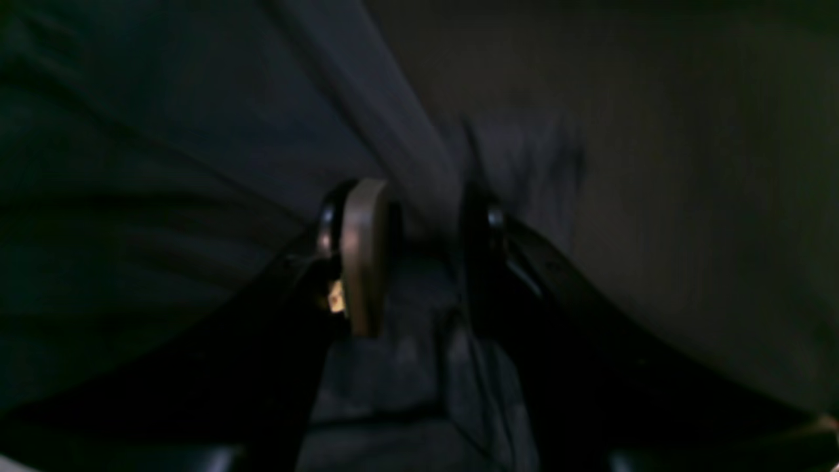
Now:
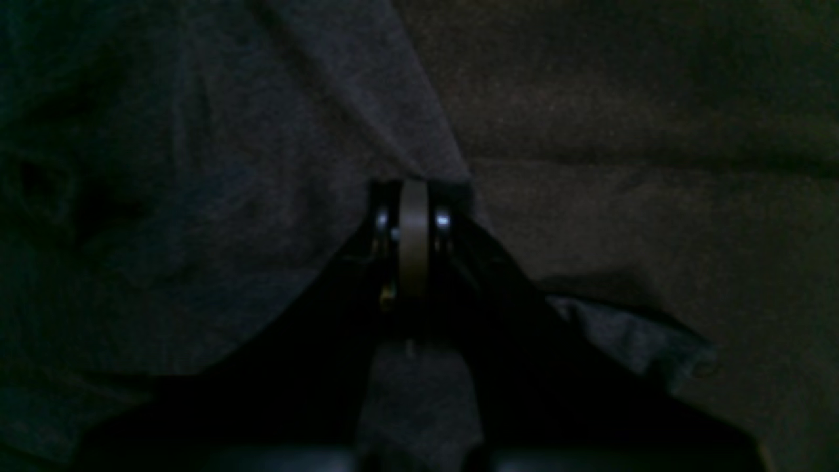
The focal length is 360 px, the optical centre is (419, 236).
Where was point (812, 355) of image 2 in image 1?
[713, 193]
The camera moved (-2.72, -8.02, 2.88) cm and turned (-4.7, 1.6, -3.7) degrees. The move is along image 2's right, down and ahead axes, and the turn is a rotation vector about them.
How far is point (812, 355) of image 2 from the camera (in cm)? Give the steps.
Same point in image 1: (713, 193)
Lens distortion: too large to triangulate
Depth by eye ≈ 15.6 cm
